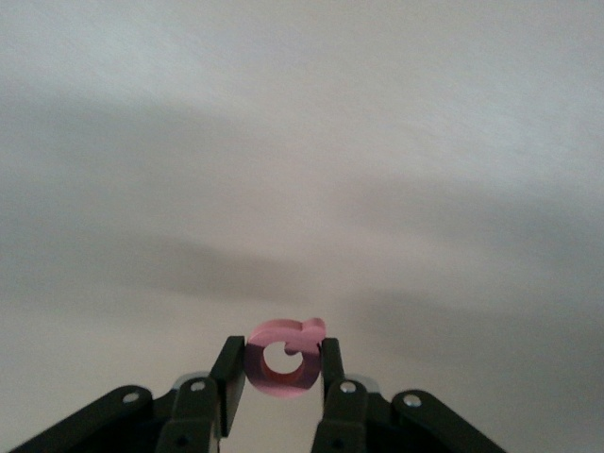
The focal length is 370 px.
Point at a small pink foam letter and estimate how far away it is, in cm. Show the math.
Pixel: (280, 334)
Edge pixels: (285, 319), (285, 396)
Span in pixels = 396 - 319 = 77 px
Real span ≈ 3.3 cm
Depth = focal length * real span / span in pixels = 370 * 3.3 / 77 = 15.9 cm
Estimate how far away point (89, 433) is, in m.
0.09
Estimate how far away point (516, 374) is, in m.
0.26
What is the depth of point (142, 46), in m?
0.21
